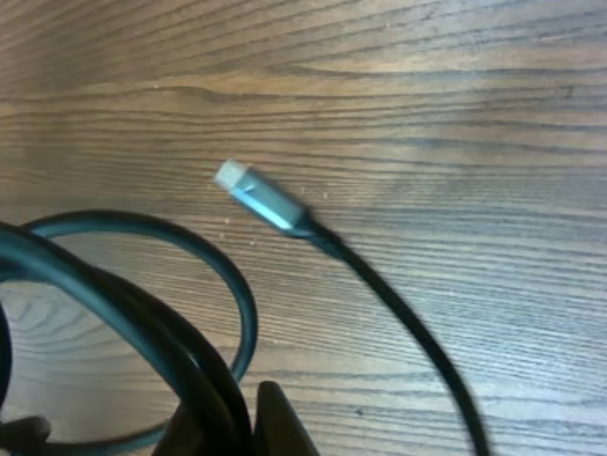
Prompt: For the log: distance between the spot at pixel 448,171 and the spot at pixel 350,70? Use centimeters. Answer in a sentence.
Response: Between the spot at pixel 448,171 and the spot at pixel 350,70, the distance is 6.6 centimeters.

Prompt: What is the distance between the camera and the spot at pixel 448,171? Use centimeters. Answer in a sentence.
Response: The depth of the spot at pixel 448,171 is 25.2 centimeters.

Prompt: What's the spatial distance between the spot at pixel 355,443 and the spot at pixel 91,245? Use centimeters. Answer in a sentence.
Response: The spot at pixel 355,443 and the spot at pixel 91,245 are 22.0 centimeters apart.

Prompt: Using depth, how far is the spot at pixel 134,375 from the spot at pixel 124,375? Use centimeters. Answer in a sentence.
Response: The spot at pixel 134,375 and the spot at pixel 124,375 sit about 1.1 centimeters from each other.

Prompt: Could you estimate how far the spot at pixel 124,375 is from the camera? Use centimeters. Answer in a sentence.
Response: The depth of the spot at pixel 124,375 is 39.6 centimeters.

